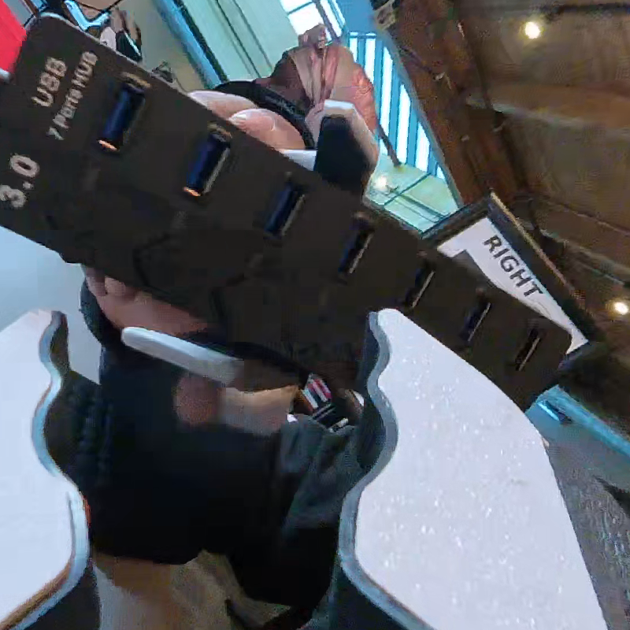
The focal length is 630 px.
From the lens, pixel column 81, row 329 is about 521 millimeters away.
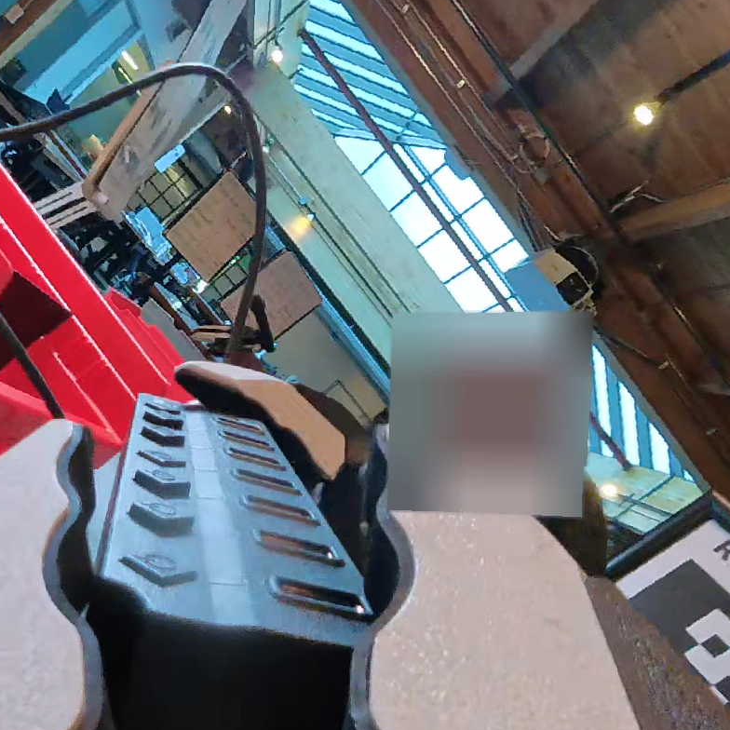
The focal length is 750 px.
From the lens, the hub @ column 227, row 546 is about 120 millimeters away.
